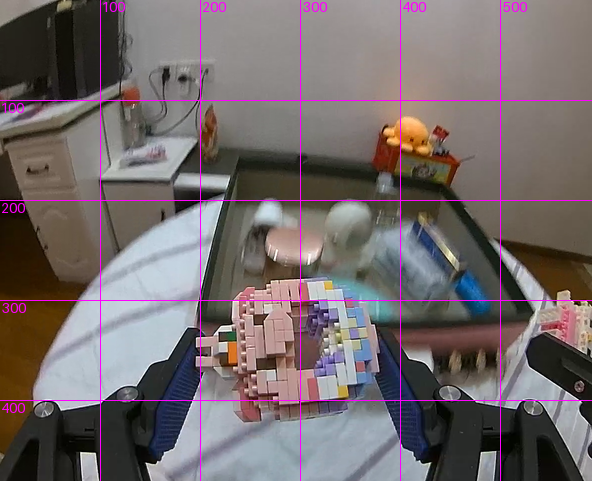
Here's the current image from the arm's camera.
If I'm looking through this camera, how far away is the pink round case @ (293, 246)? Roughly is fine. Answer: 24 cm
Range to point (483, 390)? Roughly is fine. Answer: 21 cm
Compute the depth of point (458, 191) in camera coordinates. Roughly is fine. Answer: 147 cm
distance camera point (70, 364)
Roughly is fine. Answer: 18 cm
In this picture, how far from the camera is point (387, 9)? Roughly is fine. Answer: 95 cm
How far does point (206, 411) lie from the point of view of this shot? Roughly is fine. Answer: 18 cm
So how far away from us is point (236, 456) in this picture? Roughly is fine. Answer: 15 cm
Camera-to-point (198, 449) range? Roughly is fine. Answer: 15 cm
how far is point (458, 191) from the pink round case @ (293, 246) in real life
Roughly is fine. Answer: 154 cm
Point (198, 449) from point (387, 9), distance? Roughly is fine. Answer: 141 cm
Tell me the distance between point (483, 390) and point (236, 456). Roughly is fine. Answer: 21 cm
